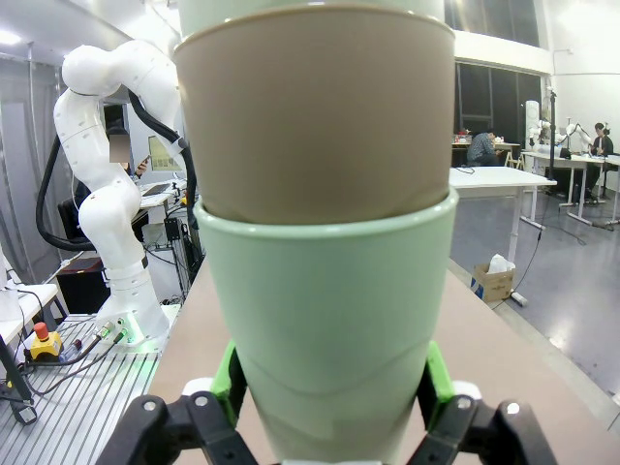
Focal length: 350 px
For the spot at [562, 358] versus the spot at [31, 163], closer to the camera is the spot at [562, 358].
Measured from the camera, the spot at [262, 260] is 0.07 m away.
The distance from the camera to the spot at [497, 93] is 5.94 m.
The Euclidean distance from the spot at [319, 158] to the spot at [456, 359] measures 0.51 m.
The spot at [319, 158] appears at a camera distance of 0.06 m.
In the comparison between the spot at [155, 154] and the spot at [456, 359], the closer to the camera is the spot at [456, 359].
